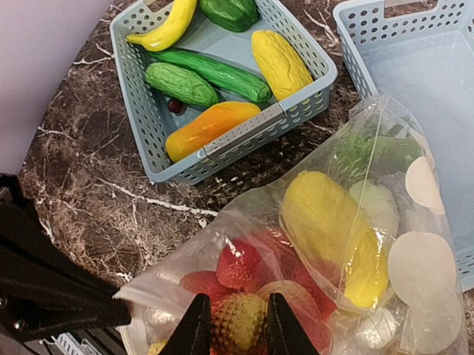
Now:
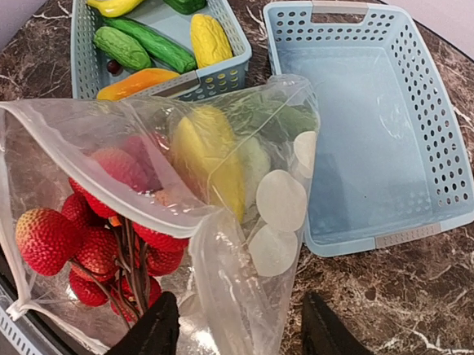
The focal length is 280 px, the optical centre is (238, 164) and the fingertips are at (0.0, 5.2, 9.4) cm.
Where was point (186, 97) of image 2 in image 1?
[269, 130]
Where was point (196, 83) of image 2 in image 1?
[281, 117]
